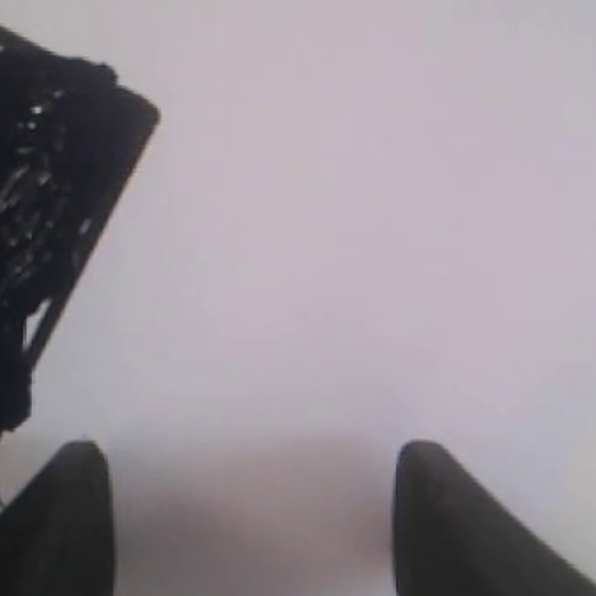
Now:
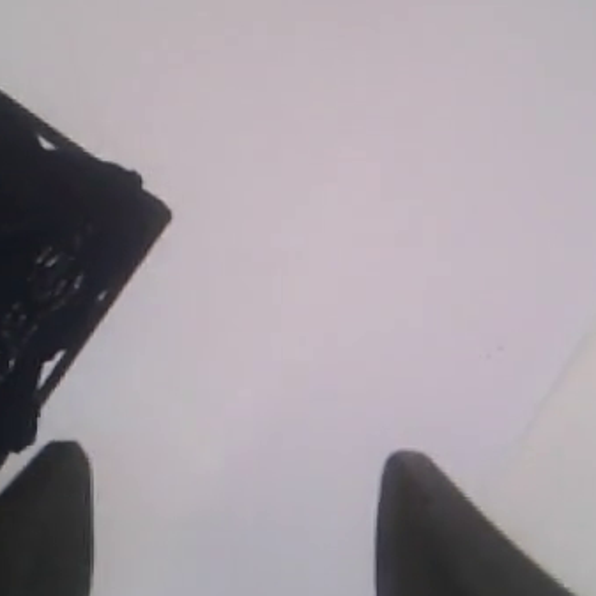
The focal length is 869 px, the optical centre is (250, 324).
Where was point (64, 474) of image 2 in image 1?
on the gripper
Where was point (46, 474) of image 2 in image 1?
on the gripper
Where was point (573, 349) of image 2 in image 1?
out of view
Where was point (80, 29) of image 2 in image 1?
out of view
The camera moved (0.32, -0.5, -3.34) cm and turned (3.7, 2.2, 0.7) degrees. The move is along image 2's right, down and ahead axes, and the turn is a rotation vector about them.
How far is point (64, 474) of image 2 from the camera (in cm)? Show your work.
Match in image 1: it moves with the camera, so can't triangulate
Depth by eye: about 10.5 cm
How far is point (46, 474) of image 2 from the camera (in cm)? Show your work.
Match in image 1: it moves with the camera, so can't triangulate
Depth by eye: about 10.5 cm
